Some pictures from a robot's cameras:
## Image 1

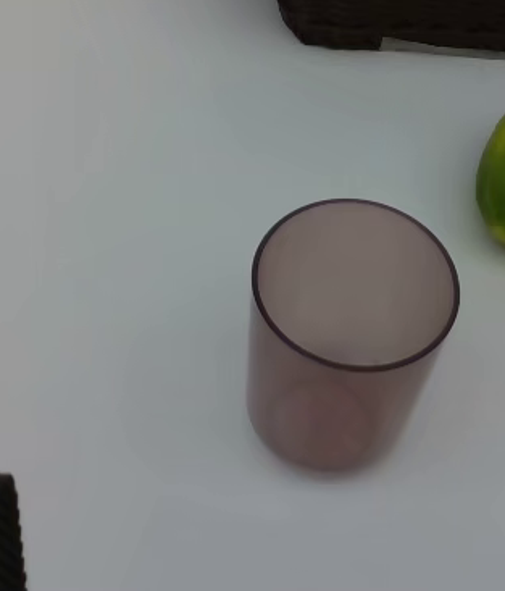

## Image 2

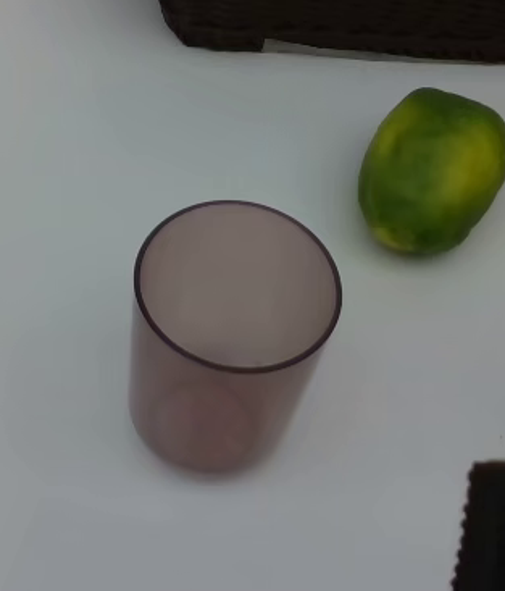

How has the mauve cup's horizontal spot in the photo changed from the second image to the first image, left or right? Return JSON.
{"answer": "right"}
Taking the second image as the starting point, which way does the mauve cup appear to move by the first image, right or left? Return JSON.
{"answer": "right"}
